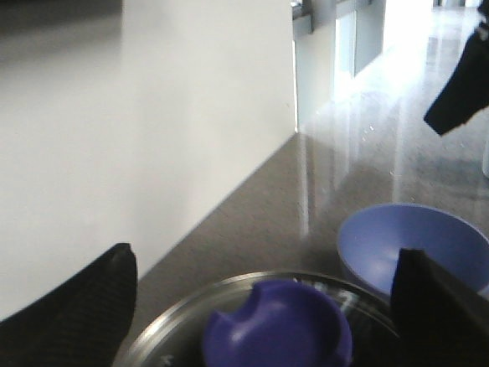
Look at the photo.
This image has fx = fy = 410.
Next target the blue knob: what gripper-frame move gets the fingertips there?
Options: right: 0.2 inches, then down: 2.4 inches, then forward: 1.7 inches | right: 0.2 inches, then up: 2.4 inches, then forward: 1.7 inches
right: 0.2 inches, then down: 2.4 inches, then forward: 1.7 inches
